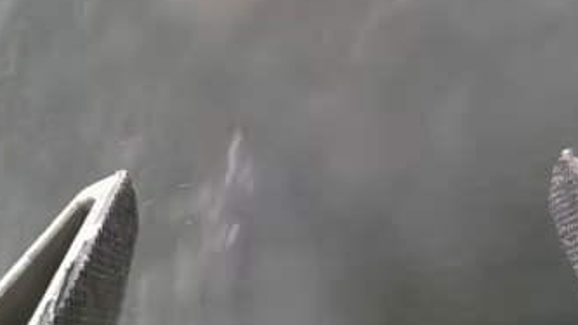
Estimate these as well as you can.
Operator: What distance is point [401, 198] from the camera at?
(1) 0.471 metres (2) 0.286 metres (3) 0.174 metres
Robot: (2)
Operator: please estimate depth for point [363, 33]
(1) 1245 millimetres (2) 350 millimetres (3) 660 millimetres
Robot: (2)
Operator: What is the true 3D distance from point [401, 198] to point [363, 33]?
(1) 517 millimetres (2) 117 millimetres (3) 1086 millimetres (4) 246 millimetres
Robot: (2)
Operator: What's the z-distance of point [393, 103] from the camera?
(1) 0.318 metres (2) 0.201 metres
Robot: (1)
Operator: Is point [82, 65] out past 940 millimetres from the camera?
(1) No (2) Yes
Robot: (1)
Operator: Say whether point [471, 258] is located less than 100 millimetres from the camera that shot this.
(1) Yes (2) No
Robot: (2)
